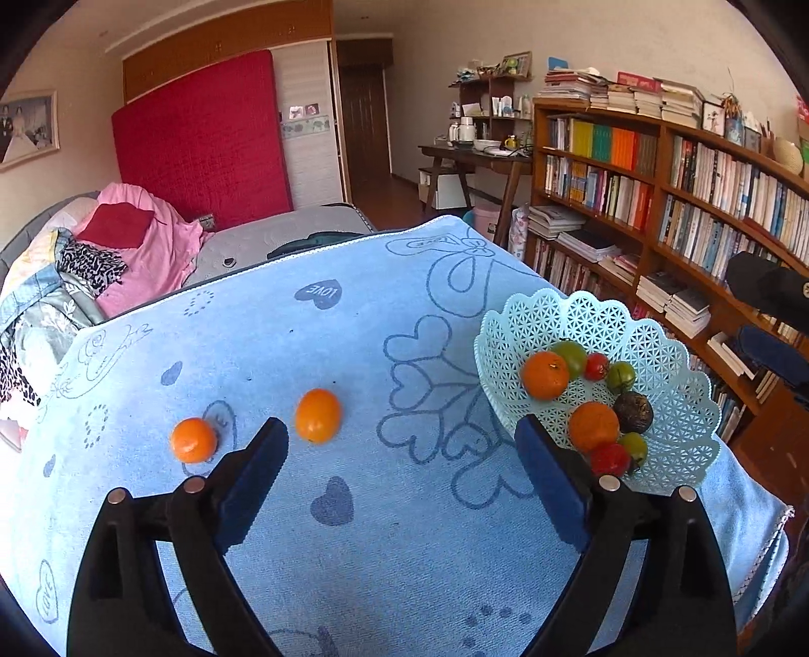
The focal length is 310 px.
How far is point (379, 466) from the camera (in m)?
0.21
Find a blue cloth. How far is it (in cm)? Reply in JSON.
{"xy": [400, 537], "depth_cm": 16.6}
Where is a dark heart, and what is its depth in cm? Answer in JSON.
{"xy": [327, 293], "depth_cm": 39.3}
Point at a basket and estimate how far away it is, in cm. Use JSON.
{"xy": [599, 329], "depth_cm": 26.2}
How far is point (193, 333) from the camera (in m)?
0.34
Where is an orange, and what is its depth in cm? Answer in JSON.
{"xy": [318, 414], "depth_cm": 21.4}
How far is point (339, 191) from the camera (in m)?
3.11
